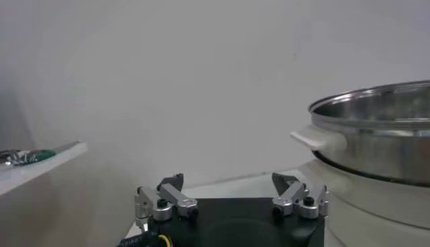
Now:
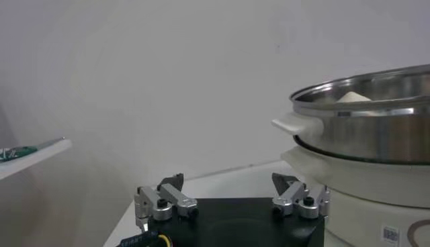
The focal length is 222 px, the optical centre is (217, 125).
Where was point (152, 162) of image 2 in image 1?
[164, 166]
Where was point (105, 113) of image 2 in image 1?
[120, 118]
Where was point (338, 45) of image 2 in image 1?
[357, 53]
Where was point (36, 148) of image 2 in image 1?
[54, 152]
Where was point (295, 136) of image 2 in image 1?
[315, 151]
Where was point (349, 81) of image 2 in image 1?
[370, 92]
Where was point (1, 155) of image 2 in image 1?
[22, 158]
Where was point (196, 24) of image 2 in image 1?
[212, 31]
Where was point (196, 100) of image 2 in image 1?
[210, 106]
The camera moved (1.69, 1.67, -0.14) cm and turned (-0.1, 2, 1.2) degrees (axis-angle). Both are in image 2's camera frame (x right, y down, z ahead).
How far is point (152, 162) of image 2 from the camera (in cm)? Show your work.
Same point in image 1: (164, 166)
Lens distortion: small
With the camera's turn undone = (164, 166) rotated by (0.1, -2, -1.2) degrees = (157, 167)
Shift in x = 157 − 152 = 5 px, too small to triangulate
Depth ≈ 66.7 cm
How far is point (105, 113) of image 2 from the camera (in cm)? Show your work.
Same point in image 1: (120, 118)
Lens distortion: small
With the camera's turn undone = (120, 118) rotated by (0.1, -2, -1.2) degrees = (110, 120)
Shift in y = 120 − 113 = 7 px, too small to triangulate
Depth ≈ 63.2 cm
